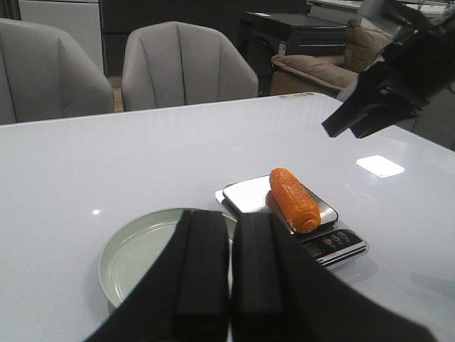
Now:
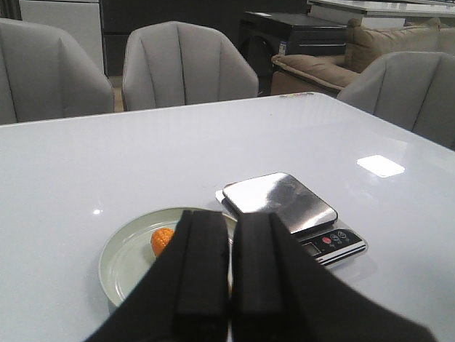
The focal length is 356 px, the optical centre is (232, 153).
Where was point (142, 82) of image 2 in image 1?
[141, 82]
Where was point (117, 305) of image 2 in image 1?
[116, 306]
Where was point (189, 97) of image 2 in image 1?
[189, 98]
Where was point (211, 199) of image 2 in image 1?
[211, 199]
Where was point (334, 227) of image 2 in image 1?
[335, 227]
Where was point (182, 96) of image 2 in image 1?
[182, 96]
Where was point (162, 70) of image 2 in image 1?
[162, 71]
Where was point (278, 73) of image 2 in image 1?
[277, 73]
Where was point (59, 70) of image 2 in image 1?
[59, 70]
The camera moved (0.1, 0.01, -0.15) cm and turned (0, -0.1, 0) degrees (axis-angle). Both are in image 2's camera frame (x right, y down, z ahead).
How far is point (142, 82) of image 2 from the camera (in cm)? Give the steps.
In image 1: (141, 82)
Lens distortion: small
With the camera's turn undone = (141, 82) rotated by (0, 0.1, 0) degrees = (142, 82)
Disparity in x = 142 - 142 = 0 px, too small to triangulate
Depth ≈ 114.4 cm
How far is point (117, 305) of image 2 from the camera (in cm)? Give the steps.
In image 1: (116, 306)
Lens distortion: small
With the camera's turn undone = (116, 306) rotated by (0, 0.1, 0) degrees = (117, 306)
Disparity in y = 306 - 305 = 1 px, too small to triangulate
Depth ≈ 37.1 cm
